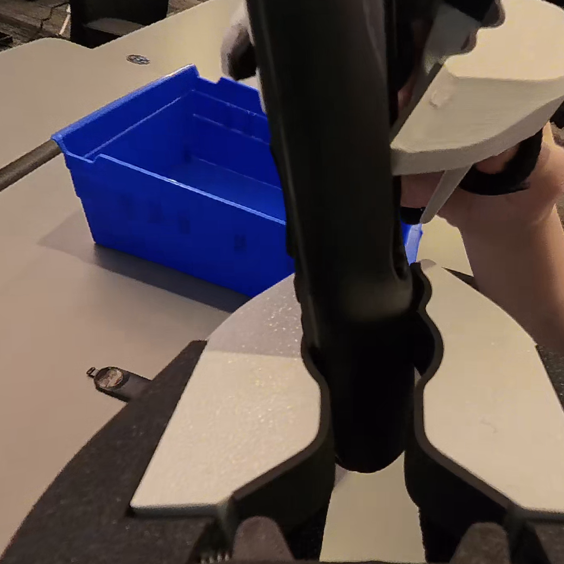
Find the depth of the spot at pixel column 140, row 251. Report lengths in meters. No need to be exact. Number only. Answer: 0.42
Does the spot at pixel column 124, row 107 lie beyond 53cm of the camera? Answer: no
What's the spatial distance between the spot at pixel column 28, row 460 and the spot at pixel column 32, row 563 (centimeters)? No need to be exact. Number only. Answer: 27
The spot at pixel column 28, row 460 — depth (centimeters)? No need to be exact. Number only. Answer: 30
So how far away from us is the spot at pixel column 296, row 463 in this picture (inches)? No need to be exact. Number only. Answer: 3
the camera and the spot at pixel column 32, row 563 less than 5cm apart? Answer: no
